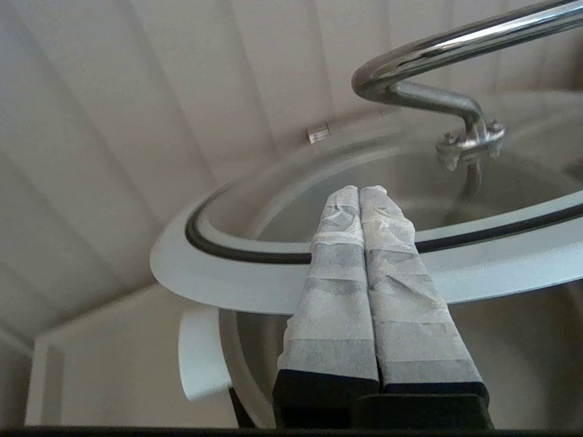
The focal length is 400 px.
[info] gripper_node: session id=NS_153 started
How far into the scene is the point at (x=574, y=339), counting from the camera (centimetres)?
The point at (x=574, y=339) is at a depth of 30.9 centimetres.

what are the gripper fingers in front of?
they're in front of a rounded object with a pale rim and a dark ring.

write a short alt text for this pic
a gripper with tape-wrapped fingers in front of a pale oval rim and a shiny bent metal bar.

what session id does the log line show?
the session id is NS_153.

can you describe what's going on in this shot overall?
two gripper fingers wrapped in whitish tape point up from the bottom of the frame. behind them is a rounded object with a pale rim, a dark ring and a shiny bent metal bar attached to it. the background is a pale surface with long parallel lines.

